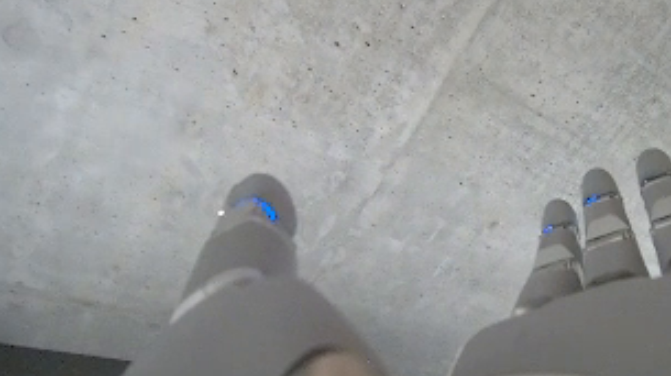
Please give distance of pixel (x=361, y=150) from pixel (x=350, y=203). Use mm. The vector from pixel (x=361, y=150) to pixel (x=350, y=203) has a length of 141 mm.
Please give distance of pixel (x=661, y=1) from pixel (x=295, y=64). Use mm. The vector from pixel (x=661, y=1) to pixel (x=295, y=64) has a length of 783 mm.
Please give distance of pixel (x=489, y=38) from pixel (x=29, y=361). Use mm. The vector from pixel (x=489, y=38) to pixel (x=29, y=361) has a length of 1300 mm.
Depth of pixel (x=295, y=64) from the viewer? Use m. The depth of pixel (x=295, y=64) is 1.002 m.
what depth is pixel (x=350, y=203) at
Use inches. From the lens, pixel (x=350, y=203) is about 47.4 in away.
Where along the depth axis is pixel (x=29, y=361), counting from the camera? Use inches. The camera sees pixel (x=29, y=361) at a depth of 57.3 in.
